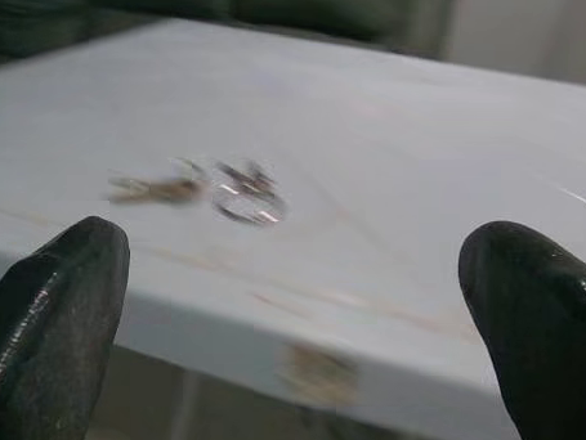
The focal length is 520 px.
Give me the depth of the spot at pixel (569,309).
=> Maybe 7.4 cm.
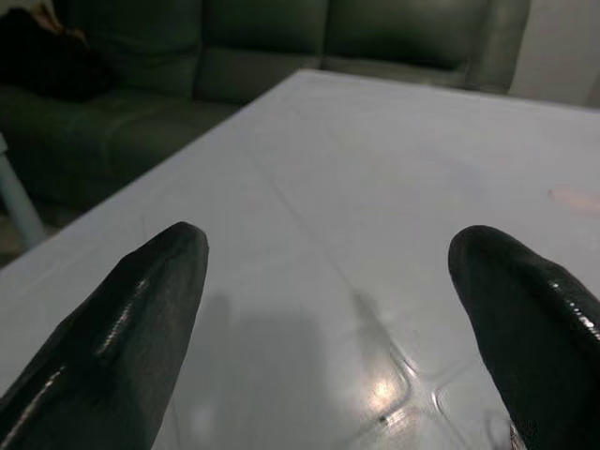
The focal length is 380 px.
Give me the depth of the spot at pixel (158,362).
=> Maybe 7.1 cm.
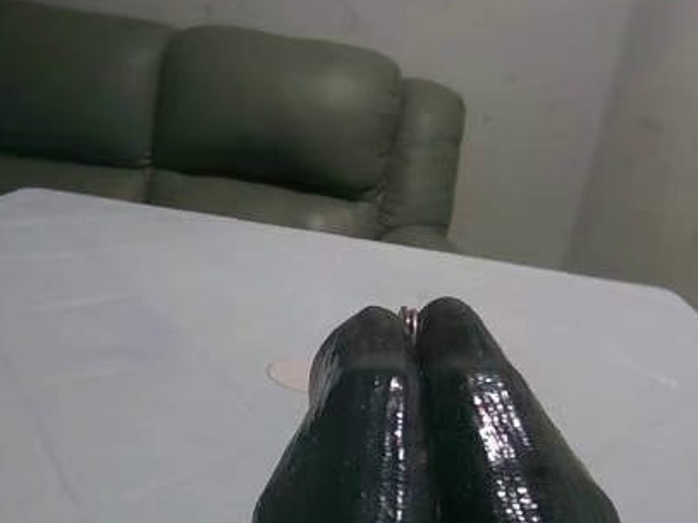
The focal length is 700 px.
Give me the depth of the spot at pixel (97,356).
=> Maybe 42.0 cm.
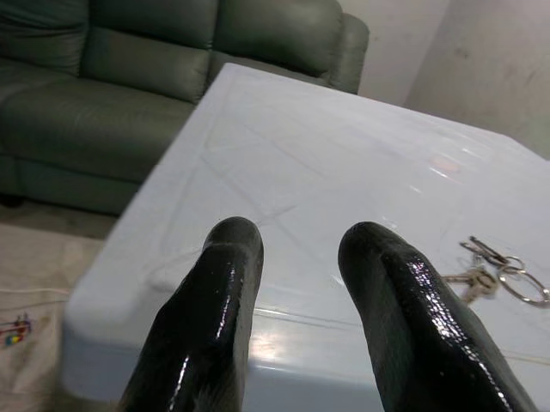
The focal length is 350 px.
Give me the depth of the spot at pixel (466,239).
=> Maybe 33.7 cm.
